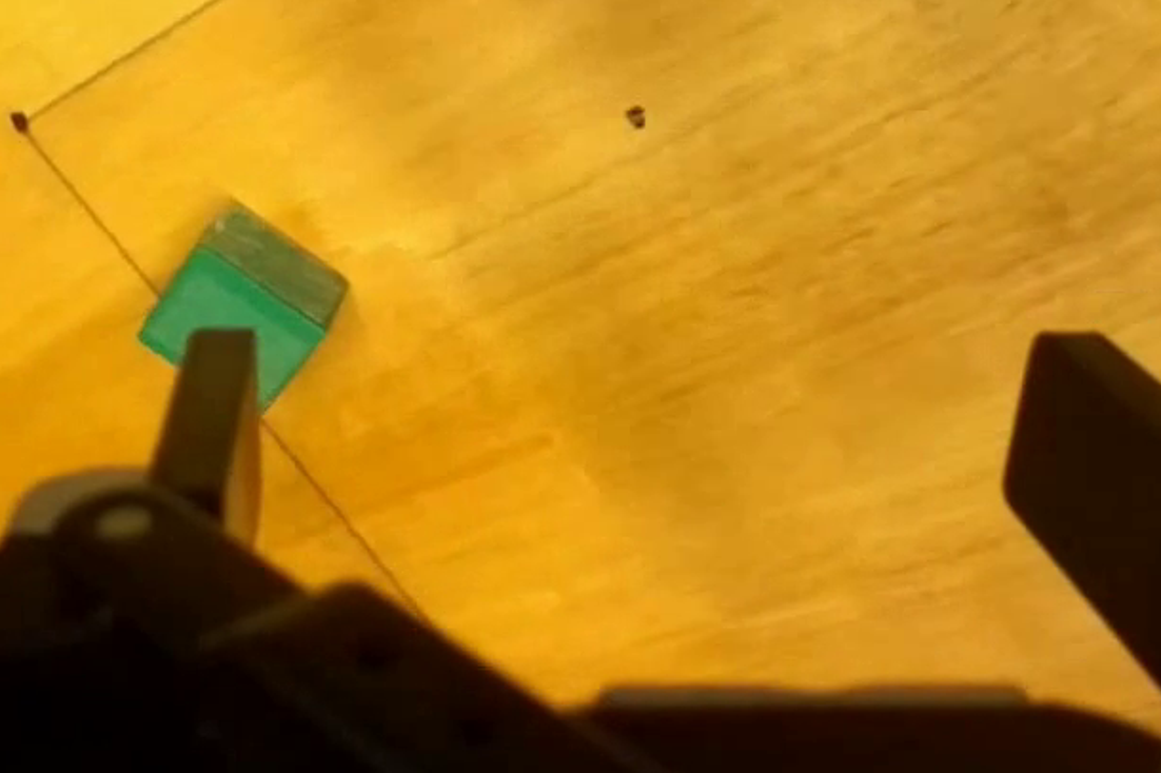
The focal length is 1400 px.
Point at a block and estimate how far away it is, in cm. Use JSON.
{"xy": [244, 290], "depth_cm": 36.2}
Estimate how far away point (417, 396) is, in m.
0.40
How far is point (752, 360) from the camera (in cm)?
36.7
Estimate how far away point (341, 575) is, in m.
0.43
